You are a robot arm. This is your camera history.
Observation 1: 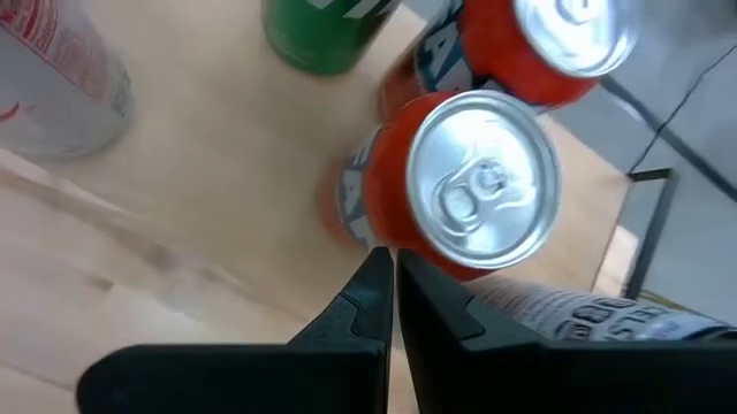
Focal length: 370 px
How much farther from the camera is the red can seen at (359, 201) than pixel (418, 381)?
Roughly 5.3 centimeters
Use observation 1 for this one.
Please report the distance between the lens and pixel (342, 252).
Roughly 22.3 centimeters
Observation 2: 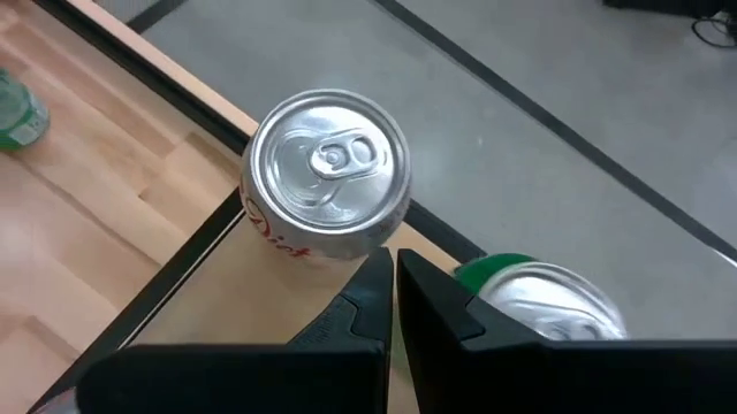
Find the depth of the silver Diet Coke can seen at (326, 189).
Roughly 12.3 centimeters
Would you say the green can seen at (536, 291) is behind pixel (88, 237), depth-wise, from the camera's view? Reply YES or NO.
NO
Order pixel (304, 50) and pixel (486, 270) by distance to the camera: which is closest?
Pixel (486, 270)
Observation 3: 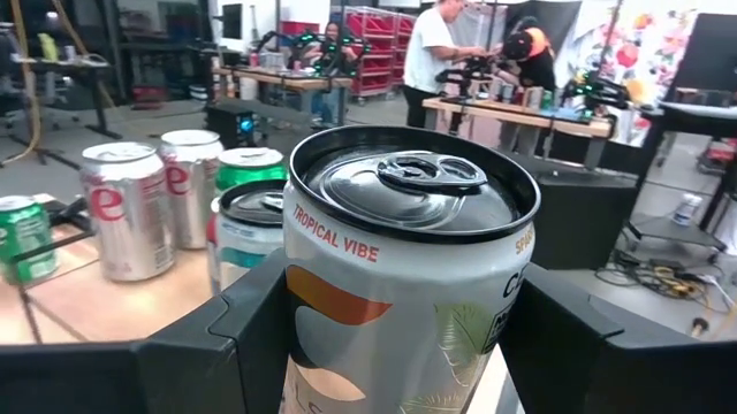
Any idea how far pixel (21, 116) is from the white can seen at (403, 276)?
Roughly 506.5 centimeters
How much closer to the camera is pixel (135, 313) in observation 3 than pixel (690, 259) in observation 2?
112.2 centimeters
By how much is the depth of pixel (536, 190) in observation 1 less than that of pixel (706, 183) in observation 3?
345.4 centimeters
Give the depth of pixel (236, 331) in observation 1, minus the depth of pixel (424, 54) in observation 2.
-118.6 centimeters
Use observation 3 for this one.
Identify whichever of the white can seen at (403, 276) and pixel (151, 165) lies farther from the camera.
Pixel (151, 165)
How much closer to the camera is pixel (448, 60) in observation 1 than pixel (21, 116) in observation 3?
353.2 centimeters
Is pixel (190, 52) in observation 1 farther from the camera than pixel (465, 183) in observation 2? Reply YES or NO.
NO
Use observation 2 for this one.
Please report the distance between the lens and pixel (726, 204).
Roughly 153.9 centimeters
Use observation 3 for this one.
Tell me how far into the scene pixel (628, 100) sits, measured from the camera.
Roughly 243.4 centimeters
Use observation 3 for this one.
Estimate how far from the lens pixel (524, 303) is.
Roughly 8.3 centimeters
